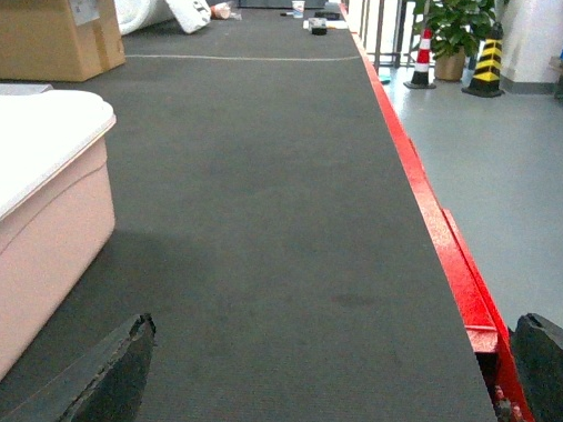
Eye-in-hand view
The depth gap between the spot at [74, 271] and the farther spot at [144, 251] is seven centimetres.
Taking depth into account, the spot at [303, 403] and the spot at [395, 335] are eleven centimetres apart.
From the lens, the spot at [303, 403] is about thirty-two centimetres away.
Checking the spot at [144, 405] against the spot at [395, 335], the farther from the camera turns out to be the spot at [395, 335].
From where the picture was taken, the spot at [337, 201] is about sixty centimetres away.
The camera sees the spot at [127, 193] at a depth of sixty-two centimetres.
